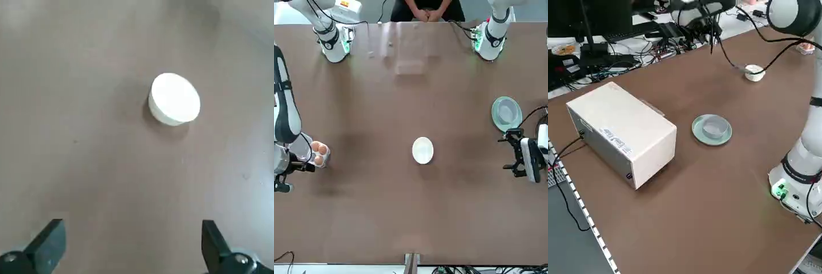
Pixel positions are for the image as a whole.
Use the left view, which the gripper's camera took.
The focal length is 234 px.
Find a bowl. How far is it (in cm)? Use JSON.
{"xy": [175, 99], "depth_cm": 51.1}
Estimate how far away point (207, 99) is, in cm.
61.0
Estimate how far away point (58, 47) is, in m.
0.480
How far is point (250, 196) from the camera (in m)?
0.548
